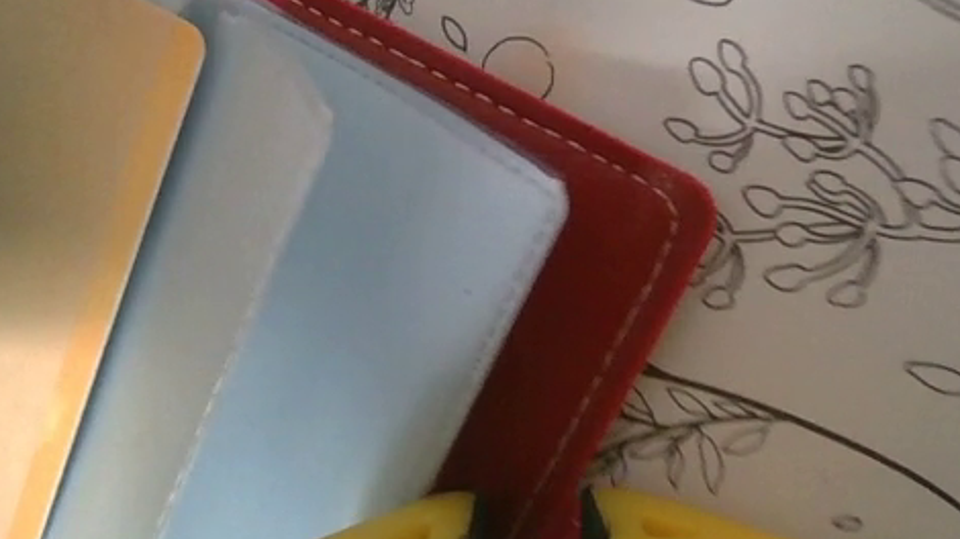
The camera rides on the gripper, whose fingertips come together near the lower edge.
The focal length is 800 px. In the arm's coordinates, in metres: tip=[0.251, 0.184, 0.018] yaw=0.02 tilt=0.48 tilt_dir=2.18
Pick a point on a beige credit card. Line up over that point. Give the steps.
Beige credit card: pixel (27, 84)
Where the gripper would land: (539, 521)
Error right in the picture ~ -0.060 m
Error up in the picture ~ 0.053 m
Picture right, in the arm's axes = (cos(yaw), sin(yaw)) = (cos(0.02), sin(0.02)) = (1.000, 0.020)
Picture up, in the arm's axes = (-sin(yaw), cos(yaw)) = (-0.020, 1.000)
Move = error right * picture right + error up * picture up = -0.060 * (1.000, 0.020) + 0.053 * (-0.020, 1.000) = (-0.061, 0.052) m
Goal = tip + move = (0.251, 0.184) + (-0.061, 0.052) = (0.190, 0.236) m
Length of the move = sqrt((-0.061)**2 + 0.052**2) = 0.080 m
Lined up to begin with (within 0.02 m)? 0.080 >= 0.02, so no
